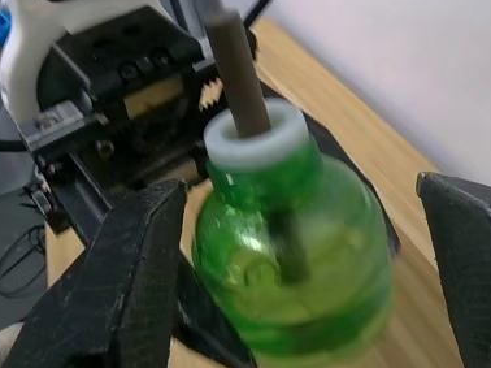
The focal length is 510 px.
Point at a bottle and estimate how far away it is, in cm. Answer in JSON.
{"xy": [291, 256], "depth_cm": 11.0}
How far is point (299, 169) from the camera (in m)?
0.11
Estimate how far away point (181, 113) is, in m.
0.16
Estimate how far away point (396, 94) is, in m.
0.48
